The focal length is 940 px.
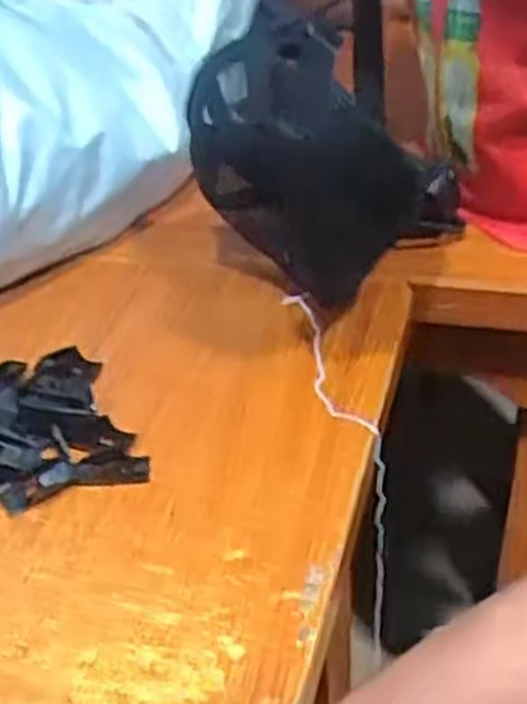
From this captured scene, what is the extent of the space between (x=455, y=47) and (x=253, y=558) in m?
0.373

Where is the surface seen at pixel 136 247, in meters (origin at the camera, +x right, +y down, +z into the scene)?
(-0.094, -0.076, 0.698)

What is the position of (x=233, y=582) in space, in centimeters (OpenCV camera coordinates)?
(-1.4, 11.0, 44.2)

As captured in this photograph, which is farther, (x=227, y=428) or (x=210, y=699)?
(x=227, y=428)

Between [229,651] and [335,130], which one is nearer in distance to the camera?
[229,651]

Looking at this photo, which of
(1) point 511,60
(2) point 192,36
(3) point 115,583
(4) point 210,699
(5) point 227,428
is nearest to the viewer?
(4) point 210,699

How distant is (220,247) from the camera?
692 millimetres

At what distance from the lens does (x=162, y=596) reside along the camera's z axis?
437 mm

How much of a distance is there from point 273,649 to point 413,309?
296 millimetres

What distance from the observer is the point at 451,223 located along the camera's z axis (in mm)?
662

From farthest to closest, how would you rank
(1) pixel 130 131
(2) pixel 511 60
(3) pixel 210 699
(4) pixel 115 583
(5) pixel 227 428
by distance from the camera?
(1) pixel 130 131 → (2) pixel 511 60 → (5) pixel 227 428 → (4) pixel 115 583 → (3) pixel 210 699

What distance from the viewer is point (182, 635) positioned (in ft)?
1.372

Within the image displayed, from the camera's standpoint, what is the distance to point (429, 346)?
2.177 ft

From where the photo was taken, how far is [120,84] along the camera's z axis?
0.704m

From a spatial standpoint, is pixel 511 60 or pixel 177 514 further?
pixel 511 60

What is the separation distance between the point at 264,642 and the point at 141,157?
0.394 metres

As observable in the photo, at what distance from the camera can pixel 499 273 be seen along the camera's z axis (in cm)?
64.2

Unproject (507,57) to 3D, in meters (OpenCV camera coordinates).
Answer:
(0.151, -0.182, 0.614)

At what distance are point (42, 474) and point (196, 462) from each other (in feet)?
0.273

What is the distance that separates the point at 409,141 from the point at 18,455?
20.49 inches

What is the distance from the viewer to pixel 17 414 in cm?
52.1

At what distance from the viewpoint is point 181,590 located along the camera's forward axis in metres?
0.440

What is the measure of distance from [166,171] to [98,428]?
0.249 metres
